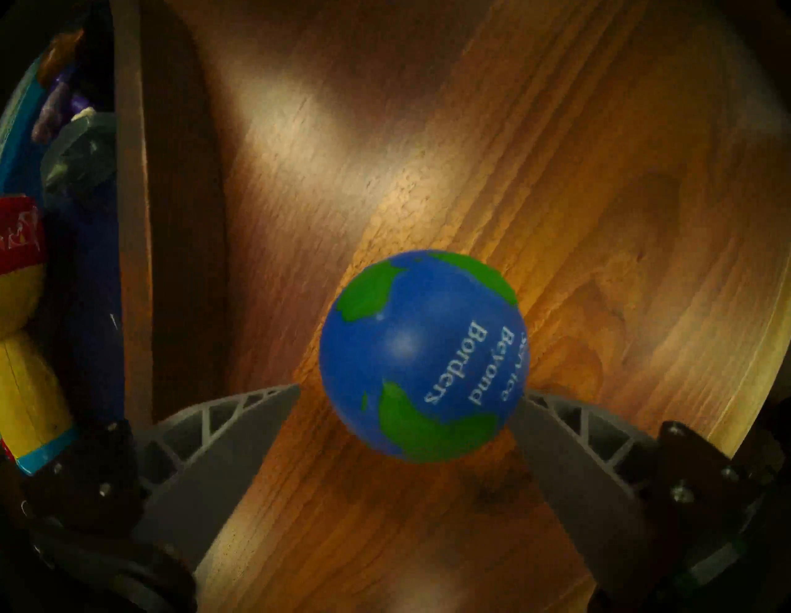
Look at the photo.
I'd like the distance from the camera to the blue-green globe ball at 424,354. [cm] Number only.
6.6
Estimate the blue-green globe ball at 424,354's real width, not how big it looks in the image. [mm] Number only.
56
